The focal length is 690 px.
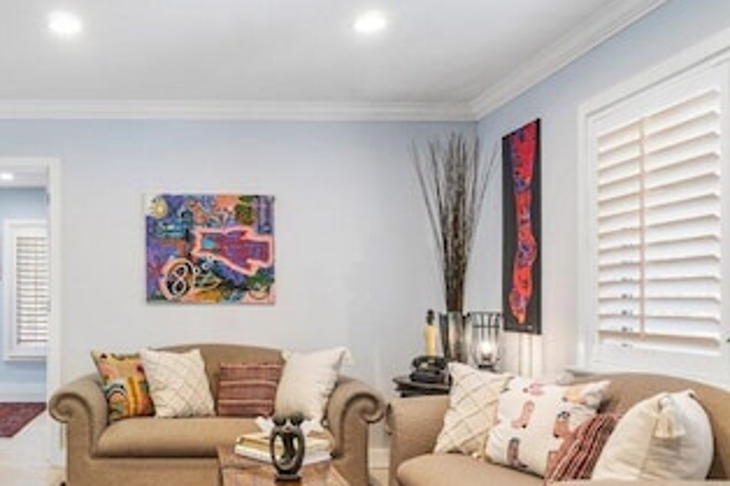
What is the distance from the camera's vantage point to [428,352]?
4.41 metres

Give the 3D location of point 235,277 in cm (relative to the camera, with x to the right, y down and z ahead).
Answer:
(-90, 25, 476)

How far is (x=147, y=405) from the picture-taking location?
4044mm

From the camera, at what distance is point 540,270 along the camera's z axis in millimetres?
4037

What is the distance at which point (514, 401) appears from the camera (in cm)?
294

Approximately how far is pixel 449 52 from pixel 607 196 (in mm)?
1212

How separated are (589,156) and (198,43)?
208 cm

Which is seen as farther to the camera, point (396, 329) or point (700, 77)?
point (396, 329)

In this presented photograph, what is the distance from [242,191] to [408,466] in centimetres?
249

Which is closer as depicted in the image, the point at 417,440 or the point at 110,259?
the point at 417,440

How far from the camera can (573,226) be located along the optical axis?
3766mm

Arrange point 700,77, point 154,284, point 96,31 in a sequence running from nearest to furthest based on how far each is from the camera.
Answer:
point 700,77, point 96,31, point 154,284

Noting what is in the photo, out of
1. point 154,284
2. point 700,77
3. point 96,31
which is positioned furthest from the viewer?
point 154,284

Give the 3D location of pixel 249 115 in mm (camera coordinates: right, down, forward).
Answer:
(-809, -861, 4885)

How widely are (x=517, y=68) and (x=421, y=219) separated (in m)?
1.18

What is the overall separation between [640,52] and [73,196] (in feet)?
11.6

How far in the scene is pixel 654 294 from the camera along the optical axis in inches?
122

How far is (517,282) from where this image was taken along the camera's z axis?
4272mm

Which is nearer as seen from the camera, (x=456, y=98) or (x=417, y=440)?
(x=417, y=440)

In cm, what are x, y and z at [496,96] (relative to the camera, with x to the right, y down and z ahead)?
(81, -90, 469)

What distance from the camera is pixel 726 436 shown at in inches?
89.7

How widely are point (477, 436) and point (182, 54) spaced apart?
8.42ft

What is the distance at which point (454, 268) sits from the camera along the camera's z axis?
15.5 feet
